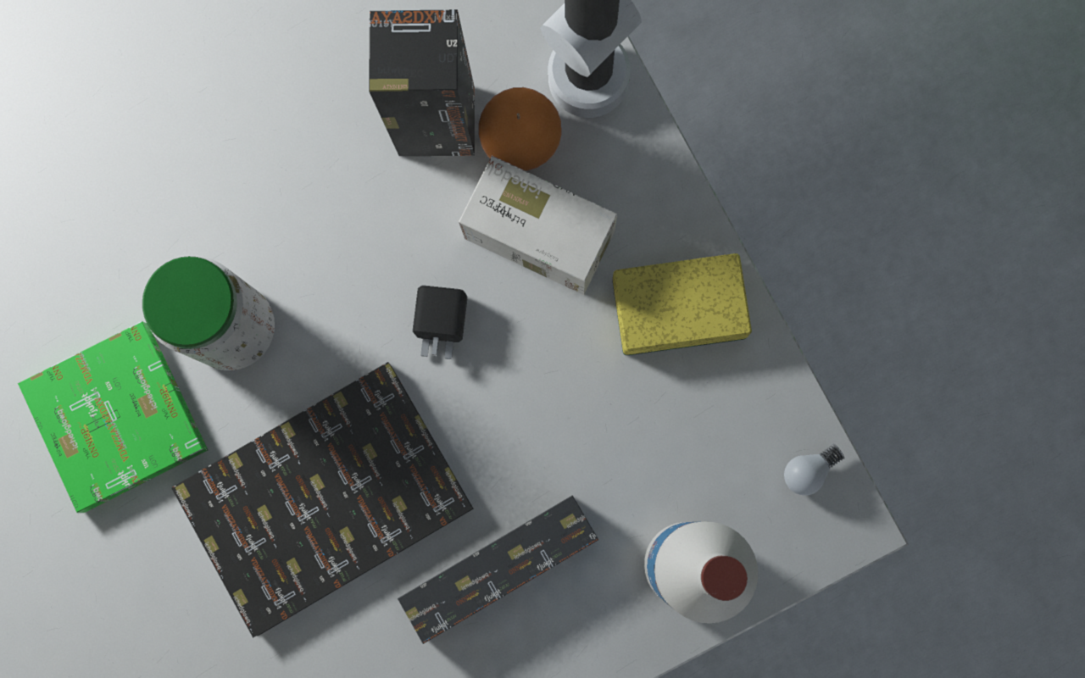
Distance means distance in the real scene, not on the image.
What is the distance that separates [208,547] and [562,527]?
0.315m

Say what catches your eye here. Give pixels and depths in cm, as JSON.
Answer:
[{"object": "bottle", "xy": [702, 570], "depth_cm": 92.6}, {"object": "box", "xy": [497, 569], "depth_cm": 117.7}]

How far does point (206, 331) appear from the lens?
1.100m

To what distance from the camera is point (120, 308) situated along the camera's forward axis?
49.36 inches

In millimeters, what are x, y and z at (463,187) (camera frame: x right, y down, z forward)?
(-74, -141, 1263)

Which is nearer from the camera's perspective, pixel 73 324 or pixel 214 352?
pixel 214 352

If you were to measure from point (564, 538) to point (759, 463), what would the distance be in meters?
0.192

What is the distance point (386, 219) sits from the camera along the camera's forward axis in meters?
1.260

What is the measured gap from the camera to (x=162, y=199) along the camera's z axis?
1267 millimetres

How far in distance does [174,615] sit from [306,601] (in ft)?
0.408

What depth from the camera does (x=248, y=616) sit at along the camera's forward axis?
1.195 m

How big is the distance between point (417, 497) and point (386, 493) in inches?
1.08

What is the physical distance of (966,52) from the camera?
194.5 centimetres

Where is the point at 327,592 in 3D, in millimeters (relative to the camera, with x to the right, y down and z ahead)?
(-190, 224, 1197)

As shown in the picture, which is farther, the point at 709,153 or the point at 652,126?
the point at 709,153

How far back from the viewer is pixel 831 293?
1.902 metres

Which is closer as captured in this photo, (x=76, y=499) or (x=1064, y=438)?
(x=76, y=499)

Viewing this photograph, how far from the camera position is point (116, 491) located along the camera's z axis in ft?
3.971
